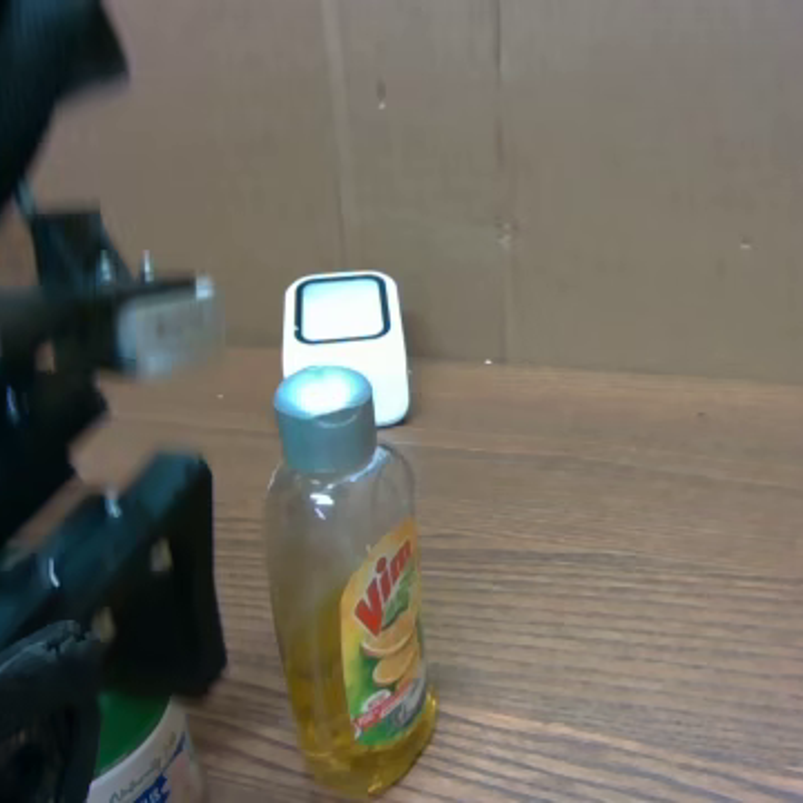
Is the bottle near <342, 538> at a distance of less than 20 cm from the tips of the gripper fingers?
(A) Yes
(B) No
(A)
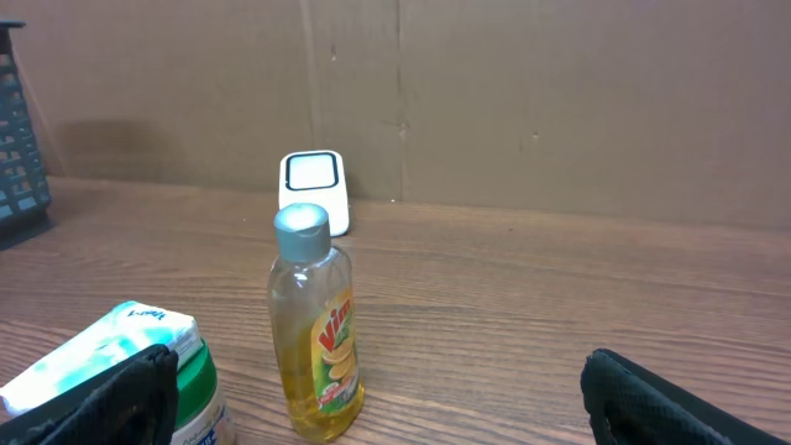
Is the bottle near <312, 303> at a distance of less than 30 cm from the tips of the gripper fingers?
(A) Yes
(B) No
(A)
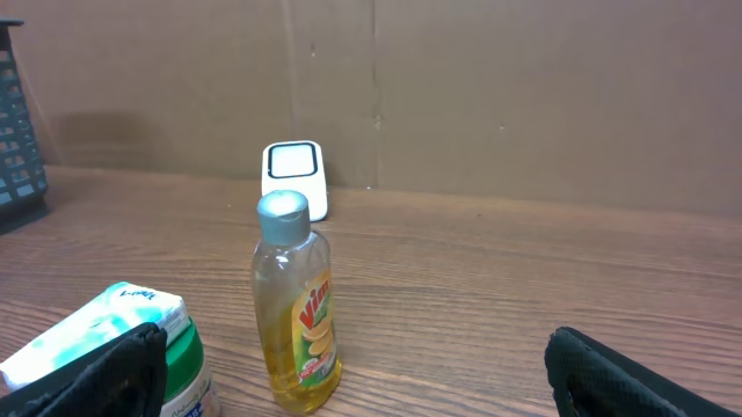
Is the bottle near <292, 283> at a distance of less than 30 cm from the tips of the gripper fingers?
(A) Yes
(B) No
(A)
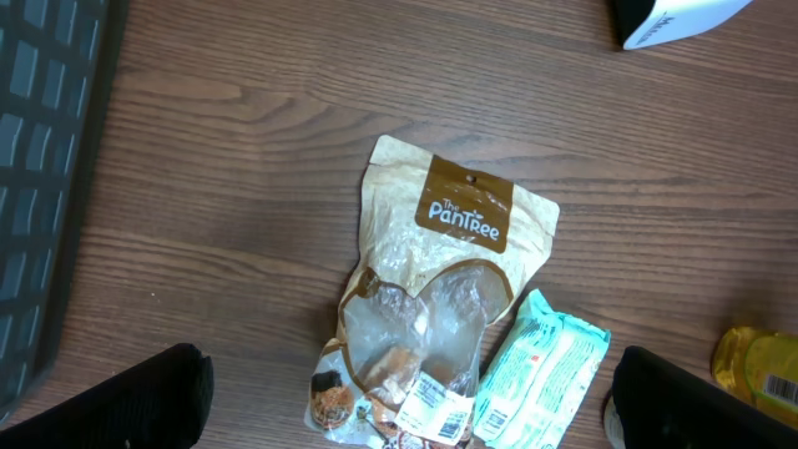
Is the dish-soap bottle at a distance of less than 80 cm from the tips of the gripper fingers?
(A) Yes
(B) No
(A)
